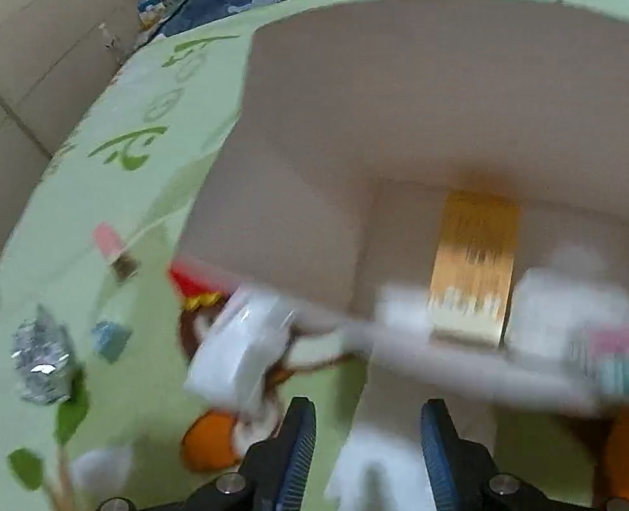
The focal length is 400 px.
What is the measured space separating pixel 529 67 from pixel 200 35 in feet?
2.830

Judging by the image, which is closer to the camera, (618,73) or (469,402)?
(618,73)

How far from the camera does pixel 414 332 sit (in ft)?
0.777

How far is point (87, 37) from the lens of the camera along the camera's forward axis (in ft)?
4.213

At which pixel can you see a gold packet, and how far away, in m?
(474,271), 0.210 m

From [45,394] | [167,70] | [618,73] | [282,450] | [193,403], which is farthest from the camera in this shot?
[167,70]

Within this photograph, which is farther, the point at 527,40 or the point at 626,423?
the point at 626,423

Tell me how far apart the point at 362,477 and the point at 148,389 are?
8.18 inches

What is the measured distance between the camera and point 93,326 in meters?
0.370

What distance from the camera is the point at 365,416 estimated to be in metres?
0.200

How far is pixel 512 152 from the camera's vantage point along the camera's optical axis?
20.9 centimetres

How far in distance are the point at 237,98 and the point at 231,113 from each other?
37 mm

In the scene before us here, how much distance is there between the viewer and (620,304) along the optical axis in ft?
0.632

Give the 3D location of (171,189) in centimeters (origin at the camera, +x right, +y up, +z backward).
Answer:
(-17.2, 8.1, -44.7)

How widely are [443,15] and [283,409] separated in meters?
0.246

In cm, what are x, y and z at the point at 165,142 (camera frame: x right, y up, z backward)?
(-21.4, 16.3, -52.0)

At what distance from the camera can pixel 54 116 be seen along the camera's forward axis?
3.951 feet

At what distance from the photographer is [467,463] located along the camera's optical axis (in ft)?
0.246
